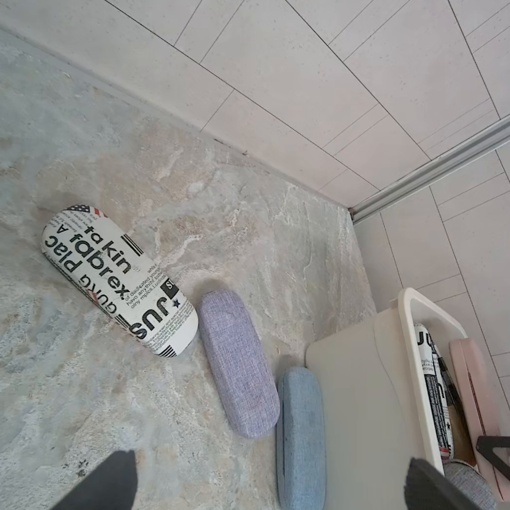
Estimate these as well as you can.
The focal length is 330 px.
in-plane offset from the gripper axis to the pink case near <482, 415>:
26.4 cm right and 25.0 cm down
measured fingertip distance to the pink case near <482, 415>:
43.2 cm
